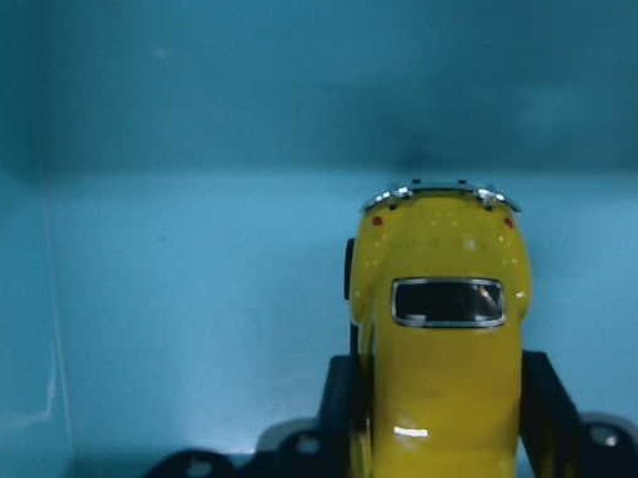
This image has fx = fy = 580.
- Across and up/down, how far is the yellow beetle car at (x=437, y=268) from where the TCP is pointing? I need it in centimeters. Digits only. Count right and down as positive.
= -0.2, -3.9
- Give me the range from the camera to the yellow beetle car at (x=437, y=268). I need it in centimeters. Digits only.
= 13.8
